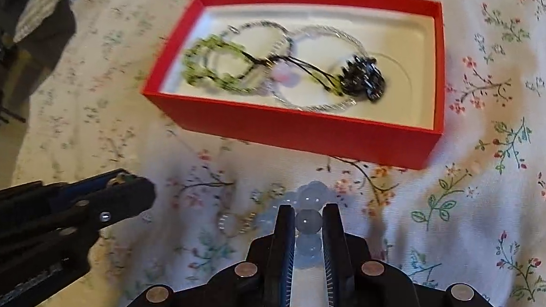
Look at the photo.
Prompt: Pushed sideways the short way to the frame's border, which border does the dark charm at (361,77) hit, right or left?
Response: right

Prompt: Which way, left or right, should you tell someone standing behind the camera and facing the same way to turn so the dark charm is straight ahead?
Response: right

